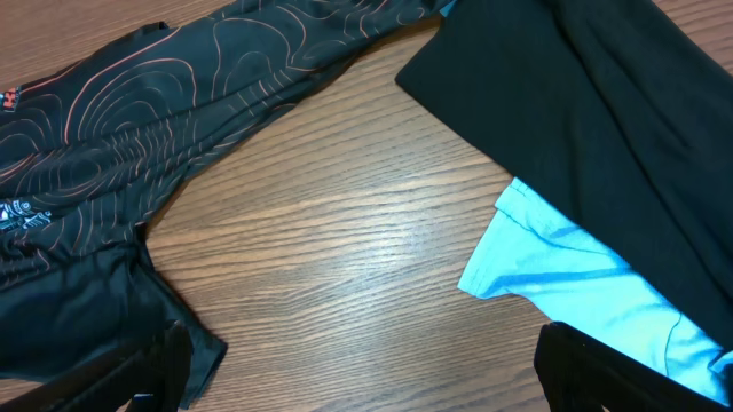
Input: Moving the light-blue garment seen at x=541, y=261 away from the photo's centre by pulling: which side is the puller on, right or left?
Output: right
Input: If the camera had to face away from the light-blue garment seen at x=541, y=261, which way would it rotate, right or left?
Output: left
